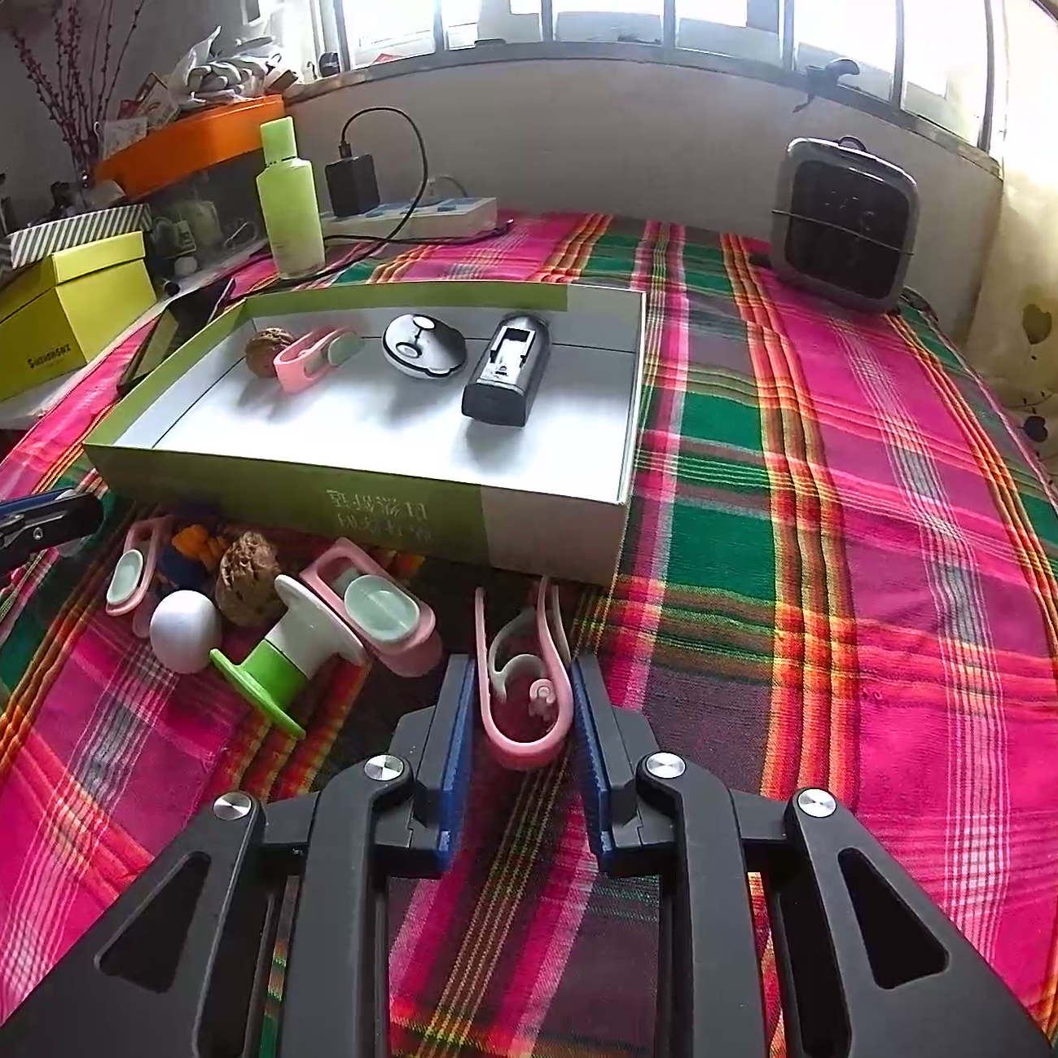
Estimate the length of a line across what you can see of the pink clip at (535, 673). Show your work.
Actual span ≈ 2.1 cm
Edges: (478, 677), (568, 671)
Span in the image = √((568 − 478)² + (677 − 671)²) = 90 px
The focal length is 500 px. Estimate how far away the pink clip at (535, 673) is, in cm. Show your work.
Distance from the camera = focal length × actual span ÷ span in the image = 500 × 2.1 ÷ 90 = 11.7 cm
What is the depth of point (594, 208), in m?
0.50
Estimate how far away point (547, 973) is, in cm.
8.4
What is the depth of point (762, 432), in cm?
19.8
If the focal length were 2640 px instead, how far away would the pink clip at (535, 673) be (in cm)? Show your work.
Distance from the camera = focal length × actual span ÷ span in the image = 2640 × 2.1 ÷ 90 = 61.6 cm
